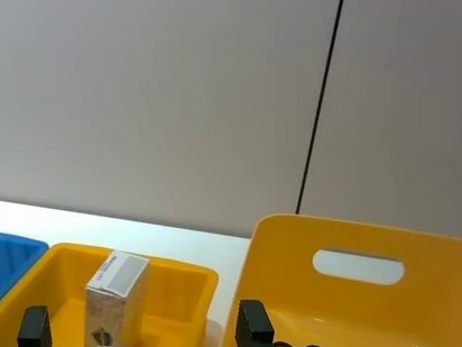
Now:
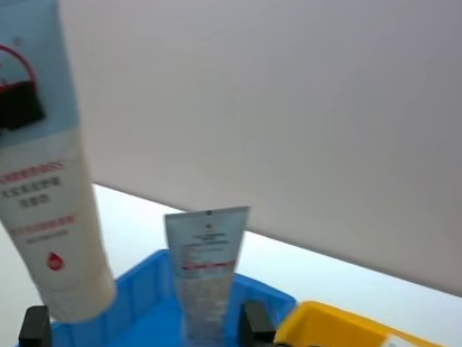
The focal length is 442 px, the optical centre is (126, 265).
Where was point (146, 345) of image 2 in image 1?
out of view
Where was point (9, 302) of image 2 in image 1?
out of view
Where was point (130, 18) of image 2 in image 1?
out of view
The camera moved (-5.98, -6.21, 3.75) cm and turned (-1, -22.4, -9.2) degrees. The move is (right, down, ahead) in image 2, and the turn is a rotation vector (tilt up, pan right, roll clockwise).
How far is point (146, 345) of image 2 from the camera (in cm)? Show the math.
Match in image 1: out of view, so can't triangulate
Estimated depth: about 49.8 cm
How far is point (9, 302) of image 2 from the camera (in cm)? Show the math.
Match in image 1: out of view, so can't triangulate
Estimated depth: about 60.3 cm
